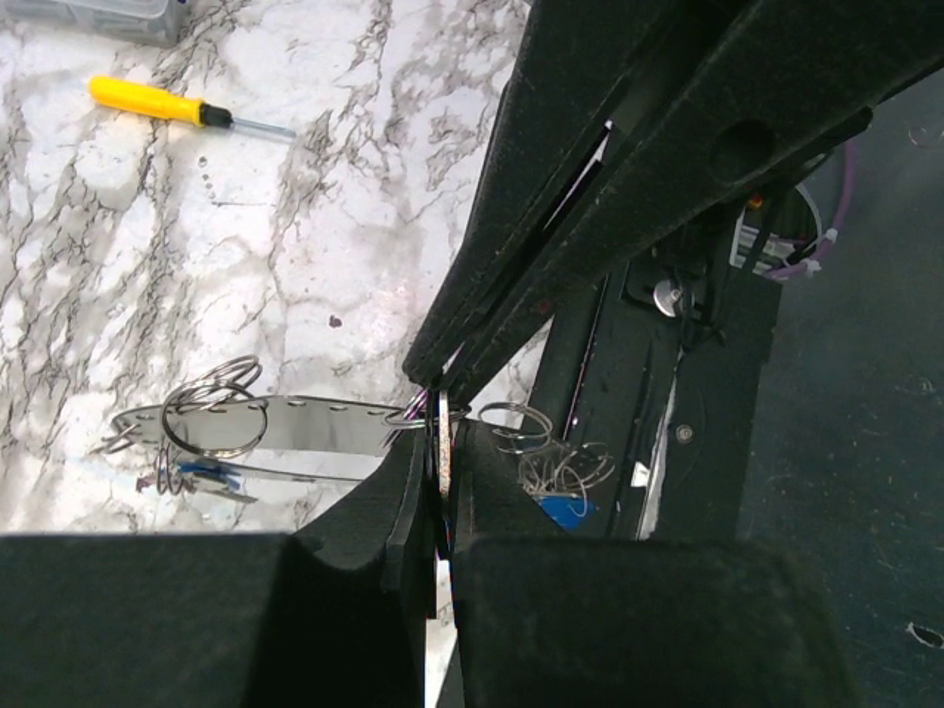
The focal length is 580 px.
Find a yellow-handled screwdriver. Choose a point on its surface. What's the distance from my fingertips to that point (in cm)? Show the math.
Where the fingertips would meet: at (450, 434), depth ≈ 14.9 cm
Yellow-handled screwdriver: at (120, 95), depth ≈ 40.2 cm
Forward = object depth - fingertip depth = 40.2 - 14.9 = 25.3 cm
Right of the fingertips ≈ -24.4 cm
Down from the fingertips ≈ -20.6 cm
Distance = √(forward² + right² + down²) = √(25.3² + (-24.4)² + (-20.6)²) = 40.7 cm
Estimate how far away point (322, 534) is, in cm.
7.7
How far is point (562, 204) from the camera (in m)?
0.097
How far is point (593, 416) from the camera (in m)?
0.390
